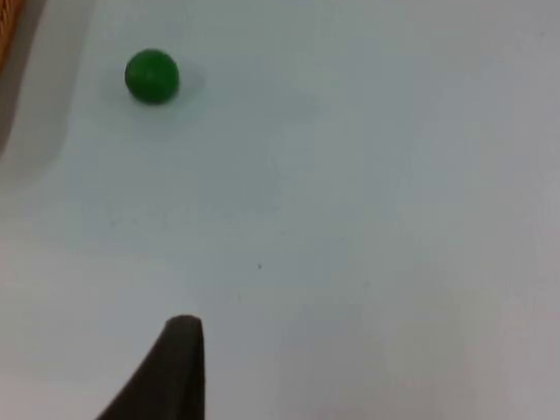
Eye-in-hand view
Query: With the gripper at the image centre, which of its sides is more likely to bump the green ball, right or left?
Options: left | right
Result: left
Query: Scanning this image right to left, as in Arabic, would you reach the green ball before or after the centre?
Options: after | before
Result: after
